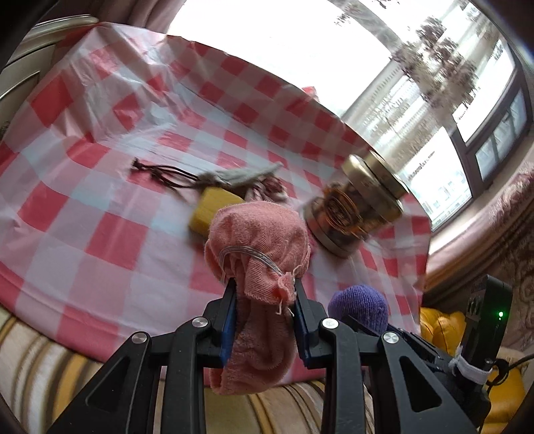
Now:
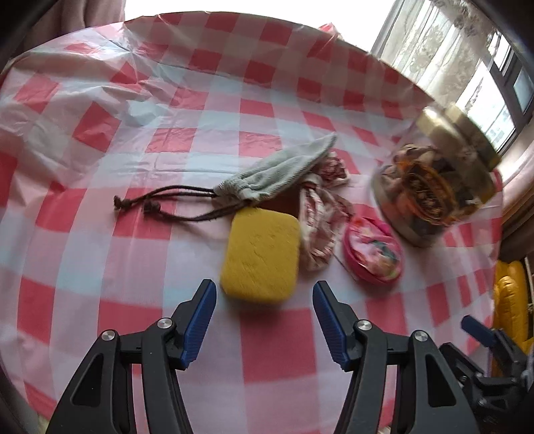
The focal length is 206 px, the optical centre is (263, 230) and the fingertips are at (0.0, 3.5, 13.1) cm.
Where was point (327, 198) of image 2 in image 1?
[266, 200]
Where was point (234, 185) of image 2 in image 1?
[211, 174]
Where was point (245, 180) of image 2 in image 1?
[218, 173]
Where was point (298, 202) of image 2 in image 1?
[245, 194]
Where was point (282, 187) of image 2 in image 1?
[239, 183]
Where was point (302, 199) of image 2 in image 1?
[248, 193]
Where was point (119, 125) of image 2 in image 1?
[142, 117]
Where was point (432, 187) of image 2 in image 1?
[343, 205]
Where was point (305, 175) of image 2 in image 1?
[254, 181]
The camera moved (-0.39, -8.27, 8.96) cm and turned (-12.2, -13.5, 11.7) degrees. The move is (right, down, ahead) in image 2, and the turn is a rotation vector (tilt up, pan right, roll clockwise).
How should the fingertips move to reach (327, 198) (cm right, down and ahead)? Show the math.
Match in image 1: (266, 200)
Lens distortion: small
With the camera's turn undone = (266, 200) rotated by (12.2, 13.5, -11.7) degrees = (306, 146)
Disparity in y = 146 - 198 = -52 px
Pixels from centre = 146 - 230 = -84 px
Depth = (focal length * move down - pixels from centre * move ahead) / disparity = (206 * (-8.27) - (-84) * 8.96) / (-52) = (-1703.62 - (-752.64)) / (-52) = -950.98 / (-52) = 18.3 cm
Right of the camera ≈ 6.0 cm
Down from the camera ≈ -2.9 cm
From the fingertips = (right, down, depth) - fingertips = (6.0, -2.9, 18.3) - (0.0, 3.5, 13.1) = (6.0, -6.4, 5.2) cm
Between the fingers? no
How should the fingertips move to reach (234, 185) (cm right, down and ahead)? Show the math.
Match in image 1: (211, 174)
Lens distortion: small
With the camera's turn undone = (211, 174) rotated by (12.2, 13.5, -11.7) degrees = (243, 134)
Disparity in y = 134 - 185 = -51 px
Pixels from centre = 134 - 230 = -96 px
Depth = (focal length * move down - pixels from centre * move ahead) / disparity = (206 * (-8.27) - (-96) * 8.96) / (-51) = (-1703.62 - (-860.16)) / (-51) = -843.46 / (-51) = 16.5 cm
Right of the camera = (x - centre x) * depth / focal length = (234 - 263) * 16.5 / 206 = -2.3 cm
Down from the camera = (y - centre y) * depth / focal length = (185 - 230) * 16.5 / 206 = -3.6 cm
From the fingertips = (right, down, depth) - fingertips = (-2.3, -3.6, 16.5) - (0.0, 3.5, 13.1) = (-2.3, -7.1, 3.4) cm
Between the fingers? no
